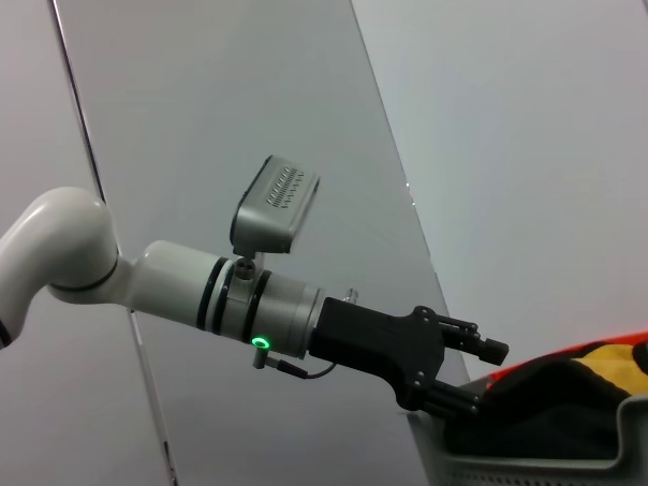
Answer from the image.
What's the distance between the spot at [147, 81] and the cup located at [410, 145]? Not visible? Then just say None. None
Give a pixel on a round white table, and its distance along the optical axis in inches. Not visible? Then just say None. None
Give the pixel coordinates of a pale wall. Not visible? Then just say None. [524, 142]
